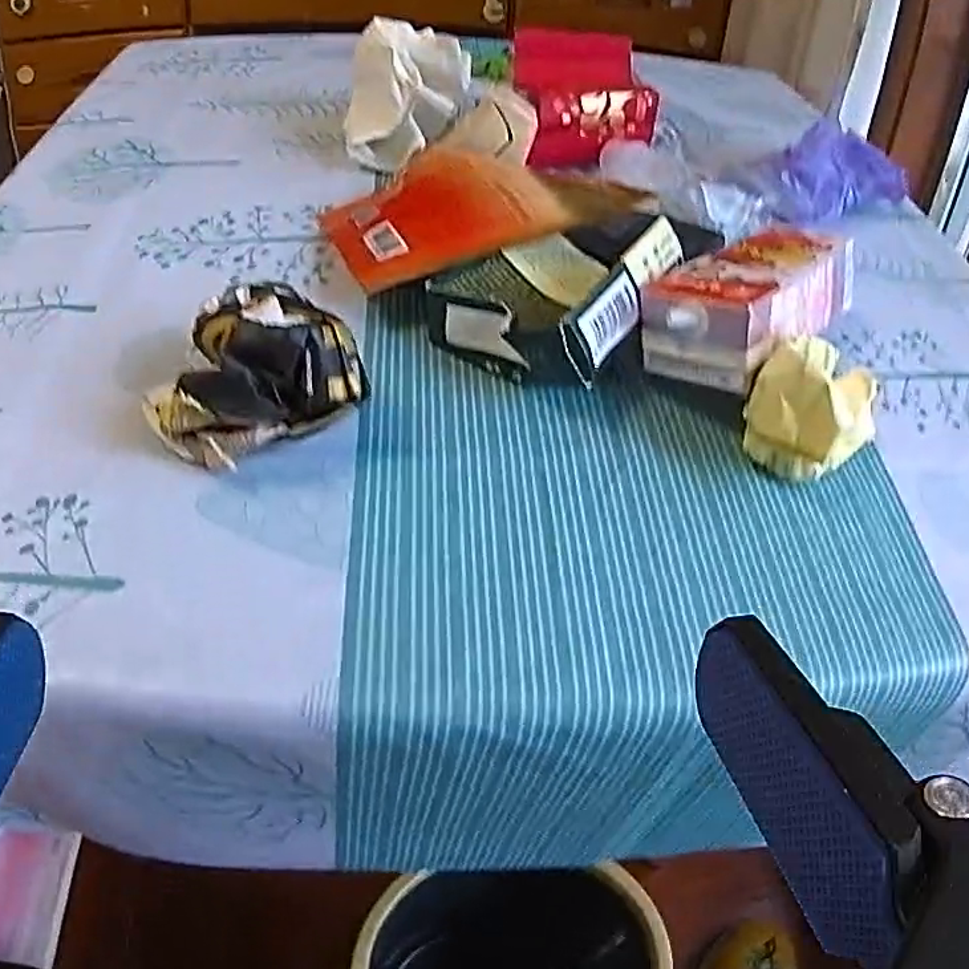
### If I poke the left side of the crumpled black wrapper @ (258, 373), as seen in the image, does it move closer to the orange packet @ (454, 203)?
yes

### Shifting my gaze from the yellow crumpled wrapper @ (809, 406) to the orange packet @ (454, 203) in this shot, do my eyes move left or right?
left

